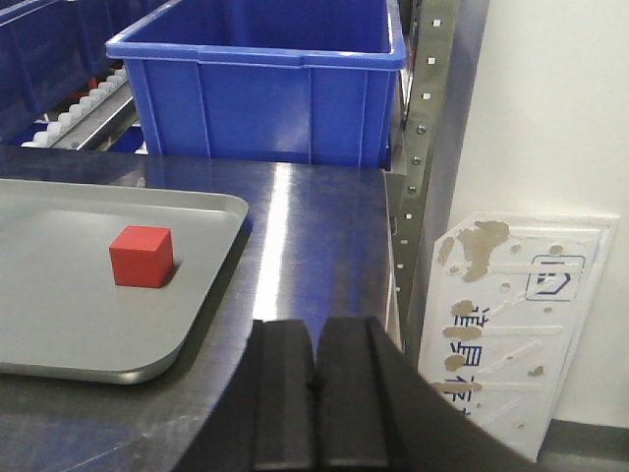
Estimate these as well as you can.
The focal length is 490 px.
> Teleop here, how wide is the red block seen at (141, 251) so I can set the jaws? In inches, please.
I'd put it at 1.9 inches.
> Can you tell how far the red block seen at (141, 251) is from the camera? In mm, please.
366 millimeters, roughly.
